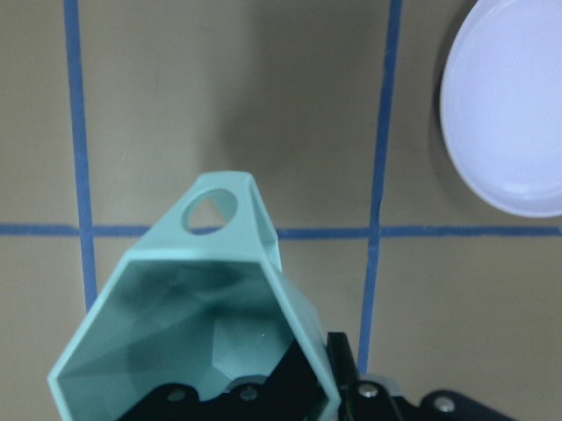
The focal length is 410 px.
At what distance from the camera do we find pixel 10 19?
0.950 feet

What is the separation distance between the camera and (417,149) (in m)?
0.345

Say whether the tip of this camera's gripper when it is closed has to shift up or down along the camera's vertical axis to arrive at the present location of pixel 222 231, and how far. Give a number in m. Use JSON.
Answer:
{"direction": "up", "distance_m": 0.048}

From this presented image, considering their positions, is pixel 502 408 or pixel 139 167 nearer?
pixel 139 167

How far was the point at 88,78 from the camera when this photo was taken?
0.997 feet

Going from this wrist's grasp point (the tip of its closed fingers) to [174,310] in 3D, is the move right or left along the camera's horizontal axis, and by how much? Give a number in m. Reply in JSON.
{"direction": "left", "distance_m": 0.067}

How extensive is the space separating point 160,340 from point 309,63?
0.764ft

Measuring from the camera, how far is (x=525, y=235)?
1.234 ft

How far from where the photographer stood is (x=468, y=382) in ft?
1.340

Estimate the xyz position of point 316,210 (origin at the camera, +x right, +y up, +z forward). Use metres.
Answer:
(0.028, 0.001, 0.349)

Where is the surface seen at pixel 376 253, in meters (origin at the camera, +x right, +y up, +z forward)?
(0.083, -0.037, 0.365)

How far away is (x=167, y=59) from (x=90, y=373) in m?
0.234

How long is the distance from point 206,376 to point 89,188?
0.188 m

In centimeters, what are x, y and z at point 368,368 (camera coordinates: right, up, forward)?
(8.2, -15.1, 39.2)

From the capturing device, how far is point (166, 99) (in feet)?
1.029

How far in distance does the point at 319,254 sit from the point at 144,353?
20.7 cm

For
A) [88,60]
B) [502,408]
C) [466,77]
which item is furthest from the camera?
[502,408]

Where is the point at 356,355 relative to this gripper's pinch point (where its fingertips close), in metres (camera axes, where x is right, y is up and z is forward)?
(0.058, -0.079, 0.227)

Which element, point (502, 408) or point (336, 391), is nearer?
point (336, 391)

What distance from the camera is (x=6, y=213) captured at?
32.2cm

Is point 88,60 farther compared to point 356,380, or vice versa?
point 88,60

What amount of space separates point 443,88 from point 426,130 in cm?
4.0

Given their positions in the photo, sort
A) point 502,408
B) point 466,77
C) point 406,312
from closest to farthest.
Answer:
point 466,77 → point 406,312 → point 502,408

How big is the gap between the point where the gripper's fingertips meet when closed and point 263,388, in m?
0.049

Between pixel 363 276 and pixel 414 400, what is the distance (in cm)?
14.7

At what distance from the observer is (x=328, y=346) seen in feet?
0.491

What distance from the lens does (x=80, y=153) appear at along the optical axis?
317 mm
